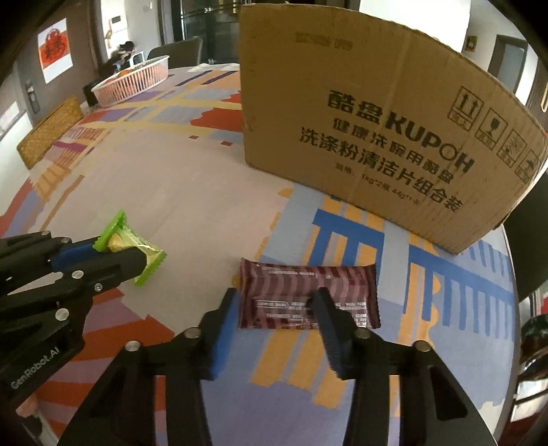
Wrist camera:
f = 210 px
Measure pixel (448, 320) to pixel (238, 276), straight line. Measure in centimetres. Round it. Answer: 17
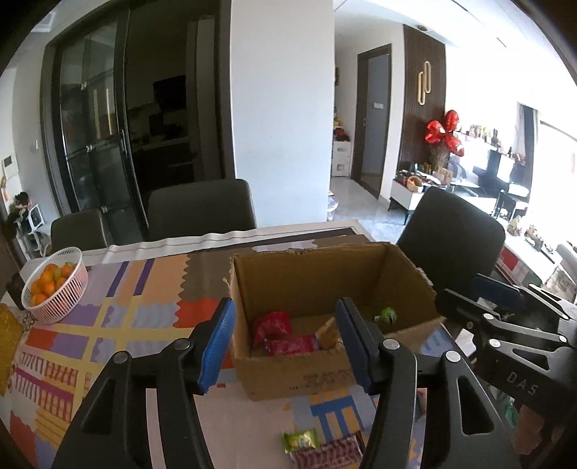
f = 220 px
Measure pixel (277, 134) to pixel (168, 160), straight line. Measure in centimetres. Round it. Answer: 238
